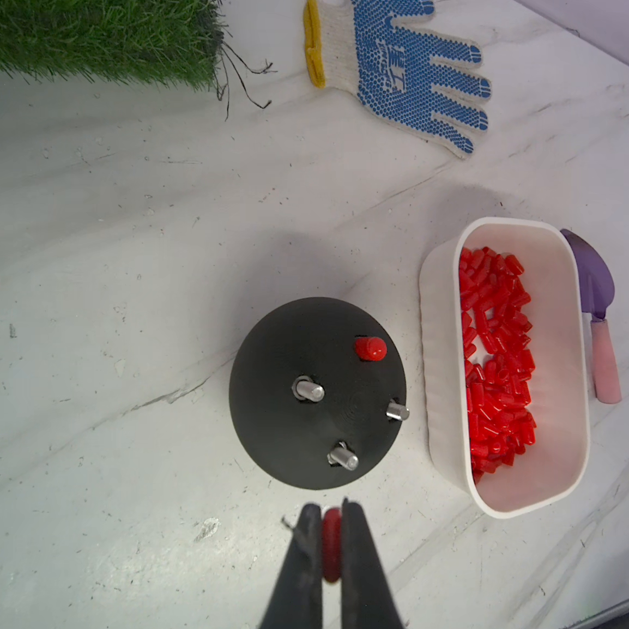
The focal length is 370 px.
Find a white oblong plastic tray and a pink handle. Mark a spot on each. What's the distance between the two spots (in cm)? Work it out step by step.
White oblong plastic tray: at (546, 475), depth ≈ 36.7 cm
Pink handle: at (604, 361), depth ≈ 45.3 cm
Offset across the image ≈ 15.5 cm
Depth offset = 45.3 - 36.7 = 8.6 cm
Total distance = sqrt(offset across the image^2 + depth offset^2) = sqrt(15.5^2 + 8.6^2) = 17.7 cm
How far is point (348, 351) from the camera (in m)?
0.206
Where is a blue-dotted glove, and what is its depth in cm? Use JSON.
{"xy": [400, 66], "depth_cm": 36.7}
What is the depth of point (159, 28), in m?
0.235
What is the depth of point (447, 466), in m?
0.327
